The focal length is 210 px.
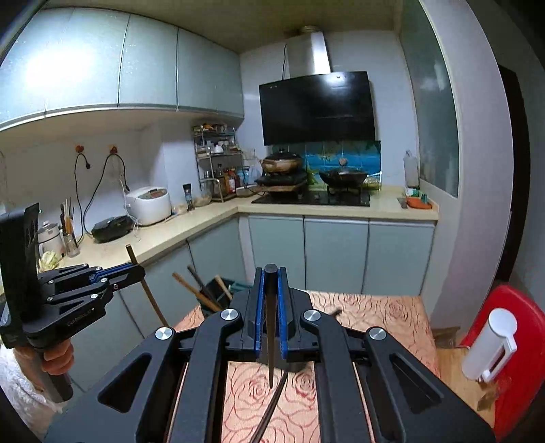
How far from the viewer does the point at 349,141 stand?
1.413 metres

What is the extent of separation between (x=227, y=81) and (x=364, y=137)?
3.866 ft

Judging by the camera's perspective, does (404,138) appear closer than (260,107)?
Yes

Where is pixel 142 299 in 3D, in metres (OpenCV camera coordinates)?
(-0.548, 0.323, 0.733)

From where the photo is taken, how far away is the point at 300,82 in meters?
1.290

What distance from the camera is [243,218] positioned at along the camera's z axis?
1358 mm

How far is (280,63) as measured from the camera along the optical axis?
4.543 feet

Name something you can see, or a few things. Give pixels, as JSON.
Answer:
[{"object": "dark chopstick", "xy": [271, 327]}]

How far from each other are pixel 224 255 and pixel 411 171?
1.388 metres

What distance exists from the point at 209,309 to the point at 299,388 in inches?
9.48

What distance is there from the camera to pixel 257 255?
1411 millimetres

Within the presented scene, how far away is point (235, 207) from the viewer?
1315 mm

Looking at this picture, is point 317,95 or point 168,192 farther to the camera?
point 317,95

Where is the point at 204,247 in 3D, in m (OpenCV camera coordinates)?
(-0.360, 0.129, 1.104)

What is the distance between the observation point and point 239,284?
1.332 ft

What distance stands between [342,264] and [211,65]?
1.695 meters

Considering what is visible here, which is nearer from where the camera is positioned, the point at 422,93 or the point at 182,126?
the point at 422,93

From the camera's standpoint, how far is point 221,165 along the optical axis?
1.606 meters
